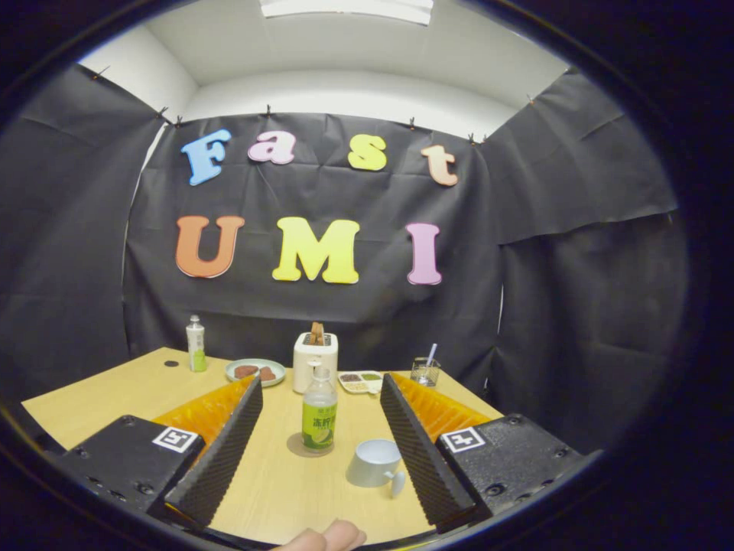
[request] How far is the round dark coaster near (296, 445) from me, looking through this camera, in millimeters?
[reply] approx. 350 mm
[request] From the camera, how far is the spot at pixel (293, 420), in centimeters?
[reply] approx. 45.0 cm
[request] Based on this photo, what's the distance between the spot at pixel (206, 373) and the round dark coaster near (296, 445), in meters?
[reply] approx. 0.462 m
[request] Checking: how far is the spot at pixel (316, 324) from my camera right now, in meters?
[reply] approx. 0.723 m
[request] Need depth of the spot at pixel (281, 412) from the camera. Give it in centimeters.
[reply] approx. 48.1 cm
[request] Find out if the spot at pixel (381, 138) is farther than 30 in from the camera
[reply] yes
